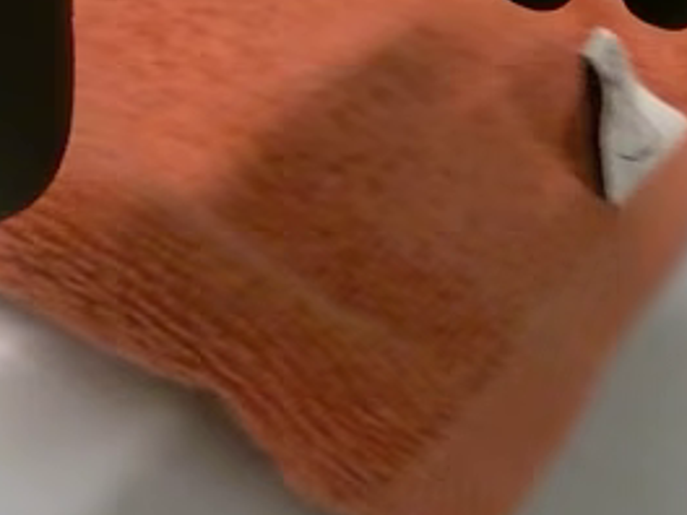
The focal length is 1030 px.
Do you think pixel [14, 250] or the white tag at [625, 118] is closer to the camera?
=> pixel [14, 250]
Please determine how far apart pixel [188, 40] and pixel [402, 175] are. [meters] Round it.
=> approx. 0.06 meters
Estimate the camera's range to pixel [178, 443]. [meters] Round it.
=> approx. 0.16 meters
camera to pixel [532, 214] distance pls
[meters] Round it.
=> approx. 0.21 meters
